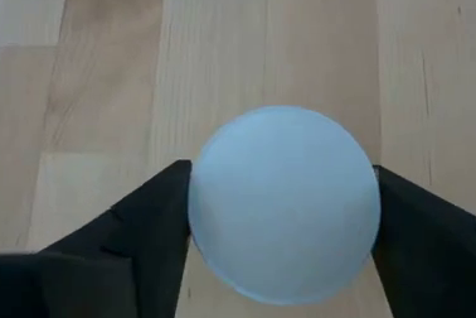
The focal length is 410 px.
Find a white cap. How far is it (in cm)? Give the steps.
Pixel: (283, 208)
Edges: (284, 106), (284, 303)
Size in the image = 303 - 106 = 197 px
Real size: about 4.5 cm
Distance = focal length * real size / size in the image = 410 * 4.5 / 197 = 9.4 cm
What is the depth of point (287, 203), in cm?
9.3
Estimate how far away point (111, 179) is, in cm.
16.8
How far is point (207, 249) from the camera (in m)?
0.094
